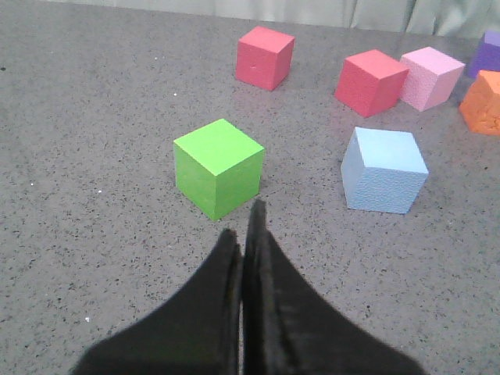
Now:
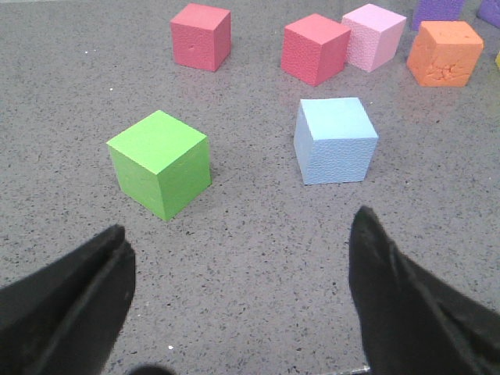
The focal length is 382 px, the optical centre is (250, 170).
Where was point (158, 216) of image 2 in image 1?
[207, 216]
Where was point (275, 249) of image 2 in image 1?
[313, 264]
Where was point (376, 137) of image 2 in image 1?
[426, 173]
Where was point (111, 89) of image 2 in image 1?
[175, 94]
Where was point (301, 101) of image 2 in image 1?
[356, 128]
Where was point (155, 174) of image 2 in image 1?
[215, 176]
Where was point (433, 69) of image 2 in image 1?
[486, 117]
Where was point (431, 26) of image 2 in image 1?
[489, 75]
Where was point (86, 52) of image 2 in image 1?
[155, 58]
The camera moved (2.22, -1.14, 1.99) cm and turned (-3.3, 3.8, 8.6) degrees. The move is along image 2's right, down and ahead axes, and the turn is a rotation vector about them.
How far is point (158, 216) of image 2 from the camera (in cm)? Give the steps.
In image 1: (207, 216)
Lens distortion: small
With the camera's turn undone = (207, 216) rotated by (3.3, -3.8, -8.6) degrees = (187, 202)
Parallax in x = 187 - 158 = 29 px
Pixels from centre = 187 - 250 = -63 px
Depth = (focal length * move right - pixels from centre * move ahead) / parallax = (382 * 2.22 - (-63) * 1.99) / 29 = (848.04 - (-125.37)) / 29 = 973.41 / 29 = 33.6 cm
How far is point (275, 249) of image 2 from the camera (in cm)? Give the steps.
In image 1: (313, 264)
Lens distortion: small
With the camera's turn undone = (313, 264) rotated by (3.3, -3.8, -8.6) degrees = (298, 232)
Parallax in x = 298 - 275 = 23 px
Pixels from centre = 298 - 250 = 48 px
Depth = (focal length * move right - pixels from centre * move ahead) / parallax = (382 * 2.22 - 48 * 1.99) / 23 = (848.04 - 95.52) / 23 = 752.52 / 23 = 32.7 cm
